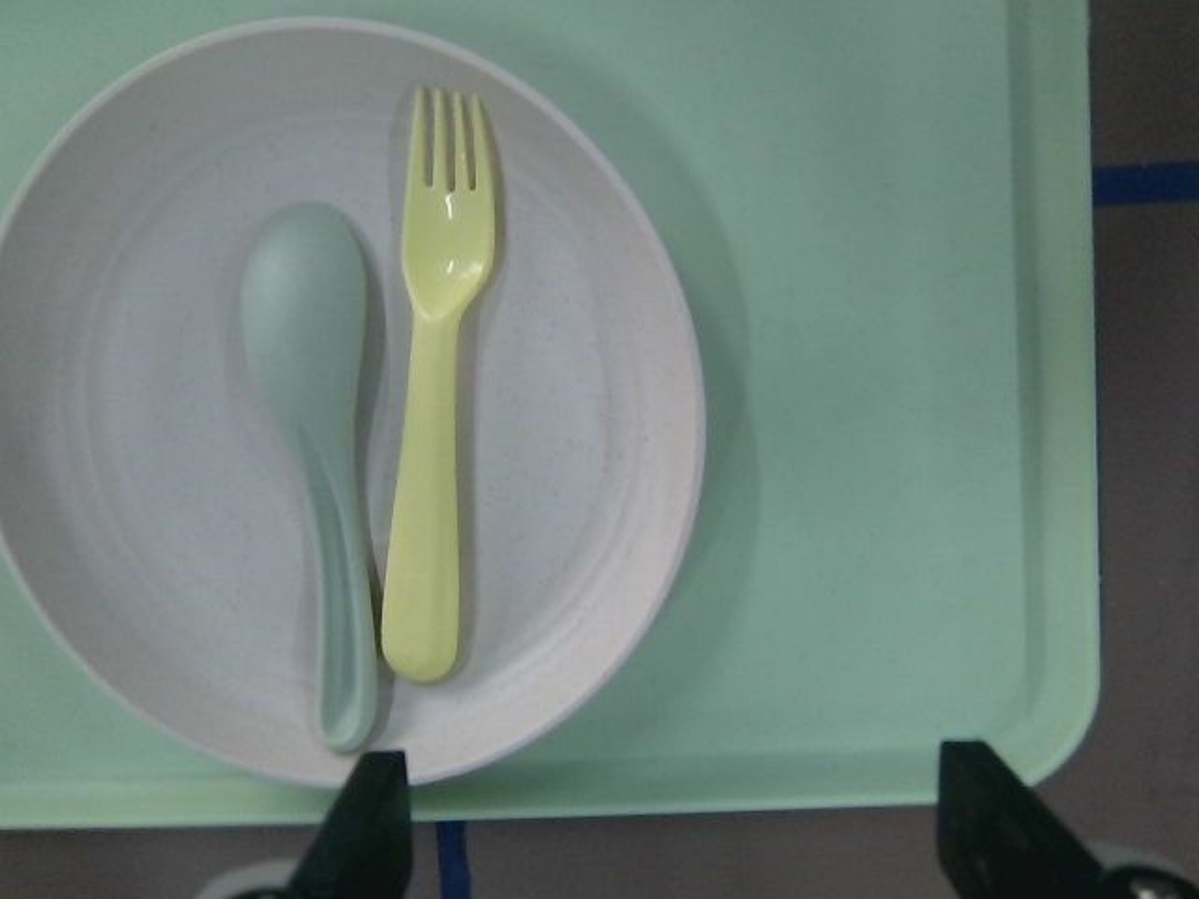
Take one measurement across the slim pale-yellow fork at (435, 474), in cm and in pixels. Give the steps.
Real span ≈ 15.9 cm
Edges: (425, 681), (456, 92)
Span in pixels = √((456 − 425)² + (681 − 92)²) = 590 px
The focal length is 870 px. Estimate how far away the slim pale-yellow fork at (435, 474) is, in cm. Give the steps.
Distance from the camera = focal length × real span / span in pixels = 870 × 15.9 / 590 = 23.4 cm
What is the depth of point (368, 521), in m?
0.252
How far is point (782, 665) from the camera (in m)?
0.248
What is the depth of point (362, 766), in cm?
13.8
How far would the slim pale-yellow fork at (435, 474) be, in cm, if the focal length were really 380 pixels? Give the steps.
Distance from the camera = focal length × real span / span in pixels = 380 × 15.9 / 590 = 10.2 cm
